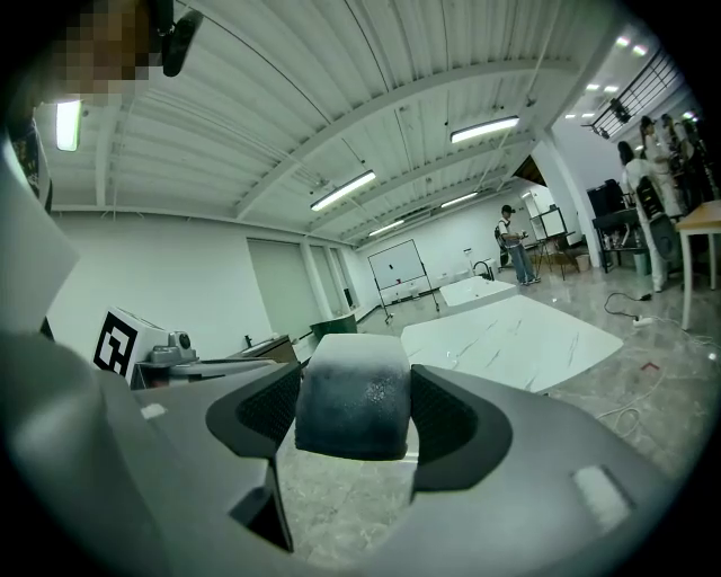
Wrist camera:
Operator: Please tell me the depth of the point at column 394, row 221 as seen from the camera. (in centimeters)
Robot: 491.8 cm
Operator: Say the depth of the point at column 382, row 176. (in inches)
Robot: 116.2 in
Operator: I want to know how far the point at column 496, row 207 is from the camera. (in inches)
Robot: 159.5 in
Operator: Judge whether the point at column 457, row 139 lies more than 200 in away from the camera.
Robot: no
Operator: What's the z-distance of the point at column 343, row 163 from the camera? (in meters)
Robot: 2.296 m
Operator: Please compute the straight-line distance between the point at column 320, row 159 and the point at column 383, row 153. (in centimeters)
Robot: 101.8 cm
